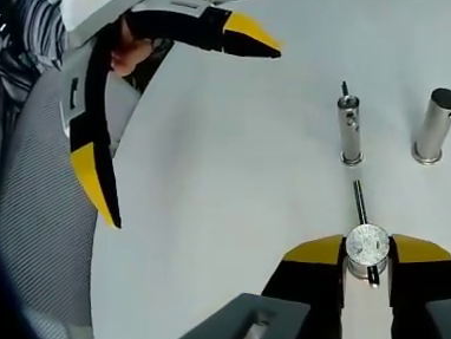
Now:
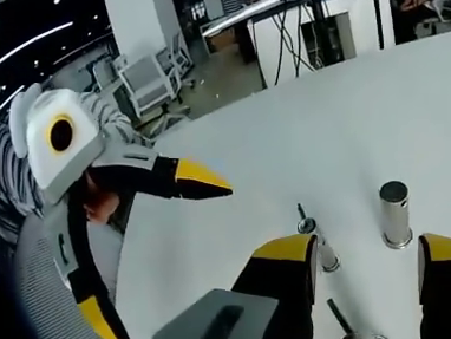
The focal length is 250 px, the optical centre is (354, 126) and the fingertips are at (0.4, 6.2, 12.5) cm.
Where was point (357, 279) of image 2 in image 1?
[374, 180]
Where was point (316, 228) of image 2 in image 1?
[357, 108]
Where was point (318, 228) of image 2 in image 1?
[357, 109]
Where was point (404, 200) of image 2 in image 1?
out of view
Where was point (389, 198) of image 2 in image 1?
[440, 102]
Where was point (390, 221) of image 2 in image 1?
[427, 131]
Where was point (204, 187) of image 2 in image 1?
[252, 43]
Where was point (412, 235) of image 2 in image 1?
[440, 158]
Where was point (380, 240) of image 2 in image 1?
[408, 150]
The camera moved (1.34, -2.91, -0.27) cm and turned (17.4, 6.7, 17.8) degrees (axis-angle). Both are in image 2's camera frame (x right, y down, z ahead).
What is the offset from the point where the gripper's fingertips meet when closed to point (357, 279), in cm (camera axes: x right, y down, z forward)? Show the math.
In image 1: (374, 180)
Lens distortion: noticeable, but triangulation still works here
With the camera's turn undone = (374, 180) rotated by (-17.4, -6.7, -17.8) degrees = (376, 260)
Disparity in x = 376 - 357 = 19 px
Pixels from centre = 376 - 354 = 22 px
Depth = (focal length * move right - pixels from centre * move ahead) / disparity = (250 * 1.34 - 22 * (-0.27)) / 19 = (335 - (-5.94)) / 19 = 340.94 / 19 = 17.9 cm
Right of the camera ~ 0.2 cm
Down from the camera ~ 12.6 cm
From the fingertips = (right, down, depth) - fingertips = (0.2, 12.6, 17.9) - (0.4, 6.2, 12.5) = (-0.2, 6.4, 5.4) cm
Between the fingers? no
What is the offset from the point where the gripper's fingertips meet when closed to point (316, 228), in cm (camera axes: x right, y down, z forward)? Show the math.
In image 1: (357, 108)
Lens distortion: too large to triangulate
Depth by eye ~ 15.3 cm
Right of the camera ~ -2.5 cm
Down from the camera ~ 6.7 cm
From the fingertips = (right, down, depth) - fingertips = (-2.5, 6.7, 15.3) - (0.4, 6.2, 12.5) = (-2.9, 0.5, 2.8) cm
Between the fingers? no
